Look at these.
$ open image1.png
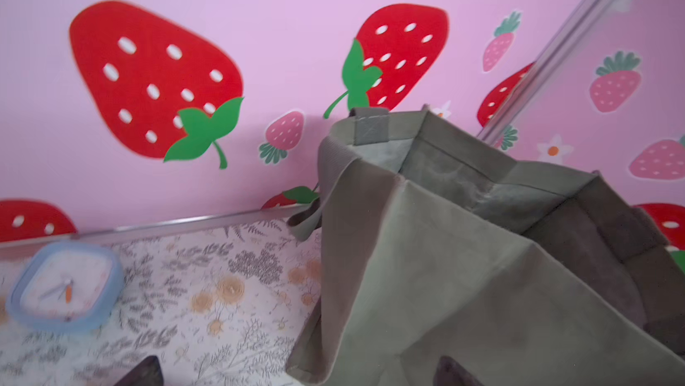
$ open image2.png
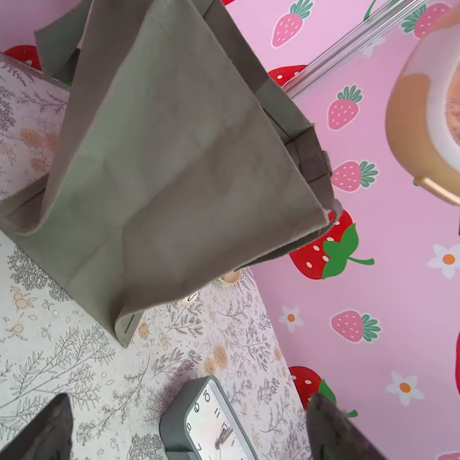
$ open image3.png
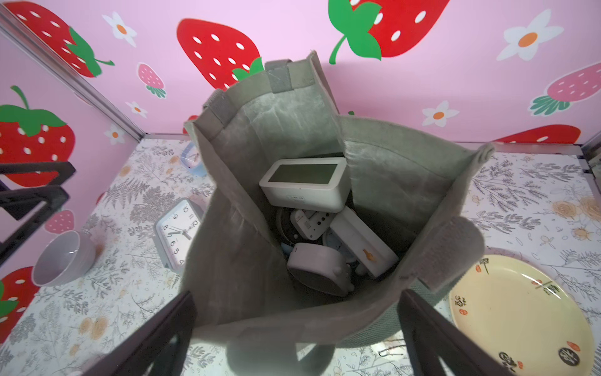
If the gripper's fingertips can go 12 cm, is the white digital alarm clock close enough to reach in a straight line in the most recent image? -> No.
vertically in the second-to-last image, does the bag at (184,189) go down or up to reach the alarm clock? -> down
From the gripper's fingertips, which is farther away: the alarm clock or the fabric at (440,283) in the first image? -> alarm clock
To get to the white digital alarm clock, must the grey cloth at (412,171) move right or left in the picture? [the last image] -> left
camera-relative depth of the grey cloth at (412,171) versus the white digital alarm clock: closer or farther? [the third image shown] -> closer
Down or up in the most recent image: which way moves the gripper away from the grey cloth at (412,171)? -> down
